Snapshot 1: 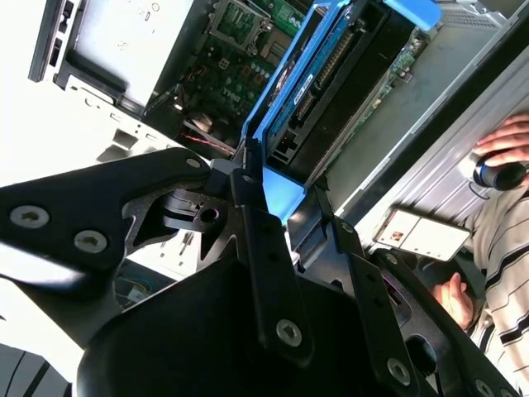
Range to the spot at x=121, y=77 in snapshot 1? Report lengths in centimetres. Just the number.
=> 31
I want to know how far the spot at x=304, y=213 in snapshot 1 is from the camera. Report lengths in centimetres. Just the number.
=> 14
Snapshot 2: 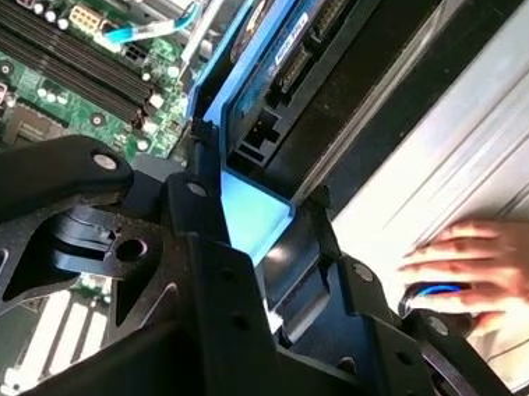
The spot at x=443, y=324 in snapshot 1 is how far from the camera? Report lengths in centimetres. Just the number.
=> 10
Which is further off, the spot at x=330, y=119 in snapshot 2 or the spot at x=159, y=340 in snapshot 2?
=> spot at x=330, y=119 in snapshot 2
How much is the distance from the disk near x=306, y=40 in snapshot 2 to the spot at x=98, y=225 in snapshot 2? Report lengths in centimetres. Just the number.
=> 7
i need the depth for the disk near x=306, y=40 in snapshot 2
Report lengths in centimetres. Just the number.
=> 14
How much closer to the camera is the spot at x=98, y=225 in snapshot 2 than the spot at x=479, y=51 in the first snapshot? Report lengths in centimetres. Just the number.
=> 20
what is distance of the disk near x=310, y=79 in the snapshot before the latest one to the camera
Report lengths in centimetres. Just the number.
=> 14
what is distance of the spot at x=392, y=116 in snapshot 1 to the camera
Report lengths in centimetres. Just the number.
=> 40
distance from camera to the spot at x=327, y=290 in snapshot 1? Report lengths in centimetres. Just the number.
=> 9
